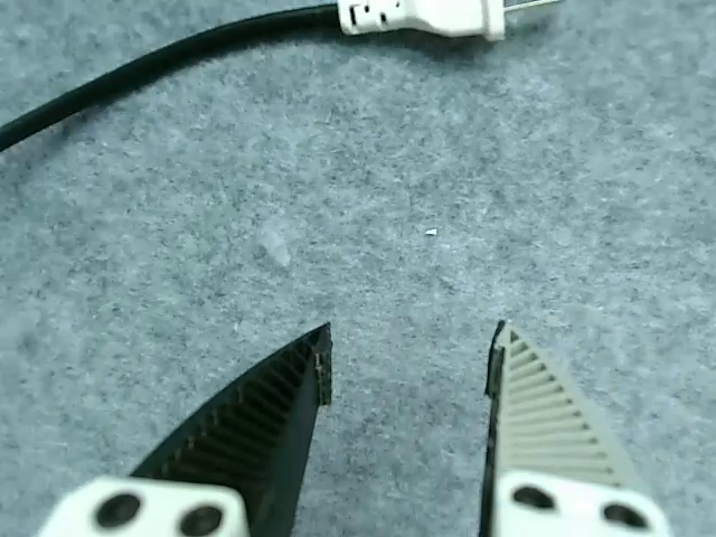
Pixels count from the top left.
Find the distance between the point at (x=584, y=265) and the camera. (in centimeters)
14.4 cm
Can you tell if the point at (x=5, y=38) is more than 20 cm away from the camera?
no
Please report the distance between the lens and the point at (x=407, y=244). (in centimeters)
14.6 cm
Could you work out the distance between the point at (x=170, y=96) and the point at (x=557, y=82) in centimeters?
10.2 cm
